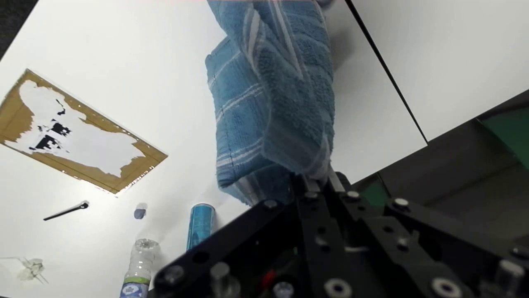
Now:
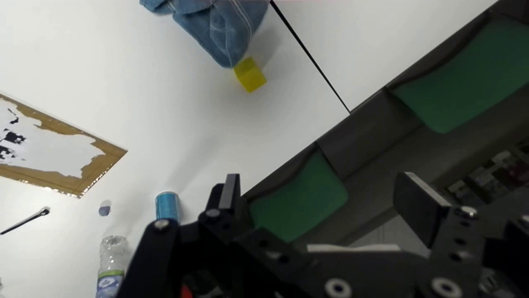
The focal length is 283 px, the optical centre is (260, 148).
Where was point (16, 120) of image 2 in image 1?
[63, 111]
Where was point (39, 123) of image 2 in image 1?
[83, 117]
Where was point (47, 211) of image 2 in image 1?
[86, 205]
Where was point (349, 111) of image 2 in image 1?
[427, 141]
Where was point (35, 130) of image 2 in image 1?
[80, 124]
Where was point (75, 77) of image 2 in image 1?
[122, 73]
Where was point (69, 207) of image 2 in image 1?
[107, 204]
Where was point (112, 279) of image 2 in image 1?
[136, 287]
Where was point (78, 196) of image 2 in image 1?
[116, 195]
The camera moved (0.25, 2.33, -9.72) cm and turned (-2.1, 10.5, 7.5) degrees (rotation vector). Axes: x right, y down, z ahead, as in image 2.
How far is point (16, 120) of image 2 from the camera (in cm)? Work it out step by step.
Match in image 1: (63, 111)
Lens distortion: small
With the camera's turn undone = (63, 111) rotated by (2.1, -10.5, -7.5) degrees = (-32, 128)
Shift in x = -32 − 16 = -48 px
Pixels from centre = -32 − 260 = -292 px
Depth = (focal length × move right − pixels from centre × move ahead) / shift = (283 × 0.25 − (-292) × (-9.72)) / (-48) = (70.75 − 2838.24) / (-48) = -2767.49 / (-48) = 57.7 cm
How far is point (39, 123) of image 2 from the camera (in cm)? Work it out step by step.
Match in image 1: (83, 117)
Lens distortion: small
With the camera's turn undone = (83, 117) rotated by (2.1, -10.5, -7.5) degrees = (-4, 132)
Shift in x = -4 − 39 = -43 px
Pixels from centre = -4 − 260 = -264 px
Depth = (focal length × move right − pixels from centre × move ahead) / shift = (283 × 0.25 − (-264) × (-9.72)) / (-43) = (70.75 − 2566.08) / (-43) = -2495.33 / (-43) = 58.0 cm
